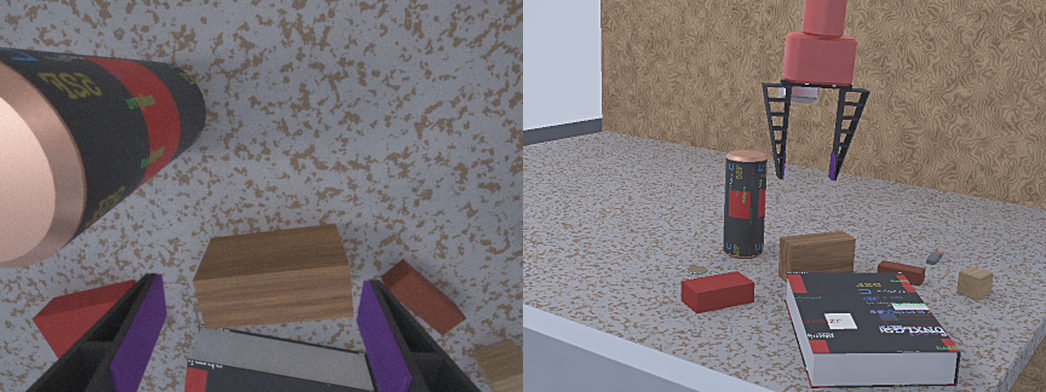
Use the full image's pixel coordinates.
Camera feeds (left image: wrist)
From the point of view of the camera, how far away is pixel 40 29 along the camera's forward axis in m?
0.18

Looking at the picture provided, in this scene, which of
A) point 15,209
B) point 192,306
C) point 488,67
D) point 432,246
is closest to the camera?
point 15,209

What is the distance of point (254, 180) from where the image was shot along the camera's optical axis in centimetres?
20.7

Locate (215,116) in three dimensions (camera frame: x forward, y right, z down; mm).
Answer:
(194, -28, -48)

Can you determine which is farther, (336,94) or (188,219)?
(188,219)

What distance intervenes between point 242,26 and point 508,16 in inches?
5.45

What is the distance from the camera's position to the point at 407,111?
18.7 cm

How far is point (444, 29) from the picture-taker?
17.1 cm

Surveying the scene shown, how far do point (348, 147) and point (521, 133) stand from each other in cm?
9.9

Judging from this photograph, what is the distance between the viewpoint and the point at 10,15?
0.596 feet

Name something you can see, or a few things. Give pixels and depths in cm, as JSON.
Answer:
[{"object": "block", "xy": [274, 278], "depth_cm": 17.4}, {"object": "can", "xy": [83, 142], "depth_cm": 7.3}, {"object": "cube", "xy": [500, 366], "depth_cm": 22.5}]

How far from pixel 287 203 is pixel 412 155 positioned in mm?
82

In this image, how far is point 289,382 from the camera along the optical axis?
0.728 ft

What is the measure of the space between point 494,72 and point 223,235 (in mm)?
187

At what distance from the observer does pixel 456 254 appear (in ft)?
0.71

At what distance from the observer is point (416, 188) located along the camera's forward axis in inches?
7.98

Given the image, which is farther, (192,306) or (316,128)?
(192,306)

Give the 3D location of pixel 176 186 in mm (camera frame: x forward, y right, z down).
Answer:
(212, -56, -7)
